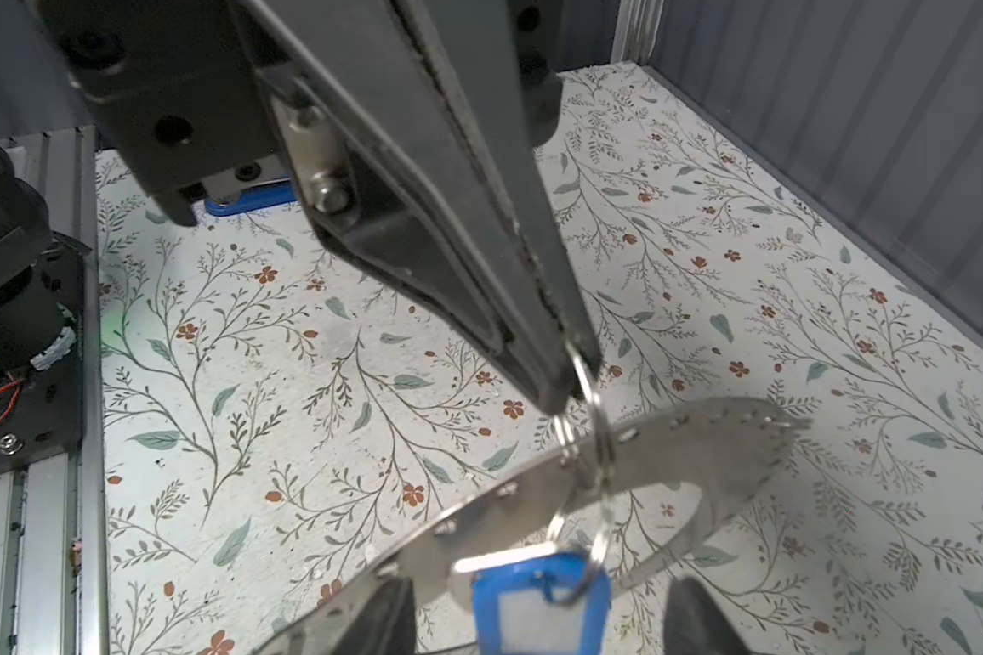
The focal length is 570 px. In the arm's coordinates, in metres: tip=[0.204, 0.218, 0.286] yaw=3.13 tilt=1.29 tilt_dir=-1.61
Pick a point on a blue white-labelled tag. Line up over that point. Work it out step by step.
Blue white-labelled tag: pixel (541, 625)
Spot straight below the gripper: (537, 609)
Offset right in the image ≈ 0.000 m
Offset up in the image ≈ -0.004 m
Image right, in the arm's axes = (cos(yaw), sin(yaw)) = (cos(3.13), sin(3.13)) = (-1.000, 0.012)
Image up, in the arm's axes = (-sin(yaw), cos(yaw)) = (-0.012, -1.000)
Move = offset right · image right + offset up · image up = 0.000 · (-1.000, 0.012) + (-0.004) · (-0.012, -1.000) = (0.000, 0.004) m
Target = tip + move = (0.204, 0.218) + (0.000, 0.004) = (0.204, 0.222) m
Distance to move = √(0.000² + 0.004²) = 0.004 m
Lined up to begin with (within 0.02 m)? 0.004 < 0.02, so yes
